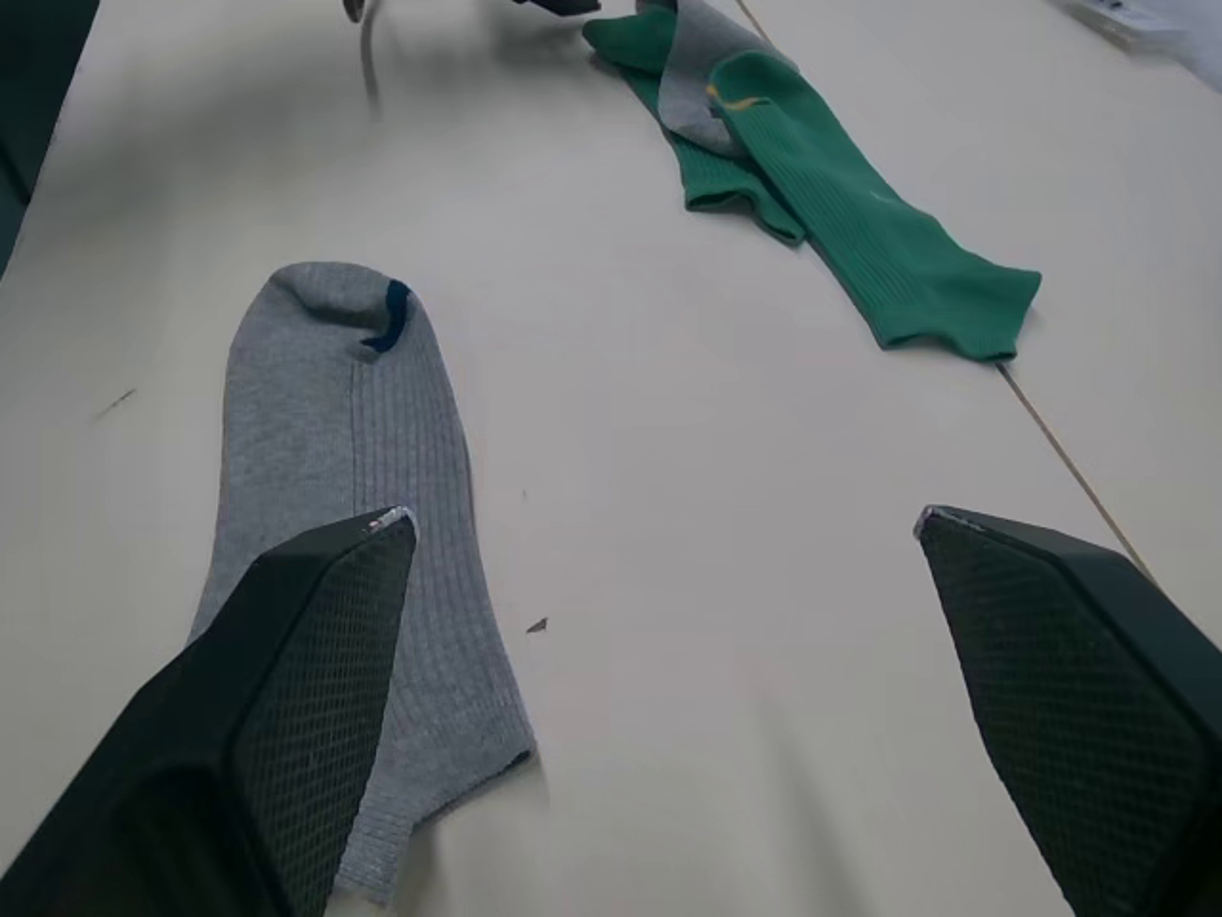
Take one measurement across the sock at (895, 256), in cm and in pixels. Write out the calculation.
Physical size ≈ 19.4 cm
Edge pixels: (721, 110), (1012, 354)
Size in pixels = √((1012 - 721)² + (354 - 110)²) = 380 px
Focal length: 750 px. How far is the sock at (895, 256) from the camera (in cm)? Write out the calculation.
Distance = focal length · physical size / size in pixels = 750 · 19.4 / 380 = 38.3 cm
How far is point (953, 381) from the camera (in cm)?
32.7
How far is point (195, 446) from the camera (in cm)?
24.0
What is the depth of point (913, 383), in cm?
32.2
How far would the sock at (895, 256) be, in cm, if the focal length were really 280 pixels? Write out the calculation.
Distance = focal length · physical size / size in pixels = 280 · 19.4 / 380 = 14.3 cm
